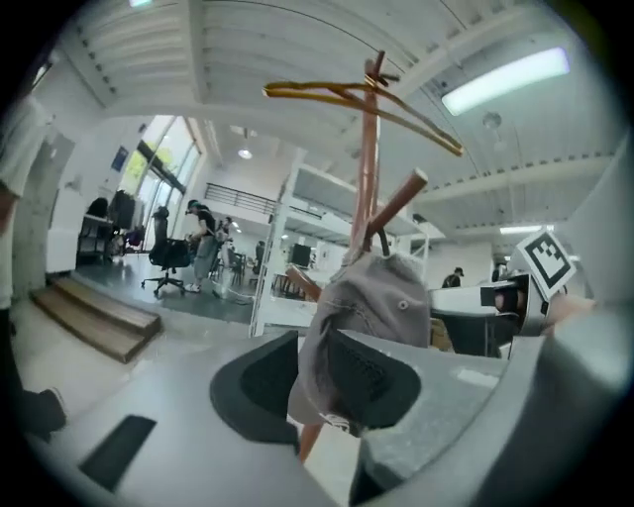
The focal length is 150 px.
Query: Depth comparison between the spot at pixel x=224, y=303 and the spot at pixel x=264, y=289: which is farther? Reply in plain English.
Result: Comparing how far the spot at pixel x=224, y=303 and the spot at pixel x=264, y=289 are from the camera, the farther is the spot at pixel x=224, y=303.
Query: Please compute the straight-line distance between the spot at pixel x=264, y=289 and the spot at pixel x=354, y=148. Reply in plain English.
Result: A straight line from the spot at pixel x=264, y=289 to the spot at pixel x=354, y=148 would be 2.08 m long.
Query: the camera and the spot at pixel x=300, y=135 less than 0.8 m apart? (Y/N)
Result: N
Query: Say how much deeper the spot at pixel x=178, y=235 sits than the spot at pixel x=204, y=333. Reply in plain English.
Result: Relative to the camera, the spot at pixel x=178, y=235 is deeper than the spot at pixel x=204, y=333 by 2.51 m.
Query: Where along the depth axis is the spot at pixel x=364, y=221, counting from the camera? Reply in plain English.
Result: The spot at pixel x=364, y=221 is at a depth of 0.19 m.
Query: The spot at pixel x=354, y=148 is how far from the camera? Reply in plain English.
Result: From the lens, the spot at pixel x=354, y=148 is about 1.78 m away.
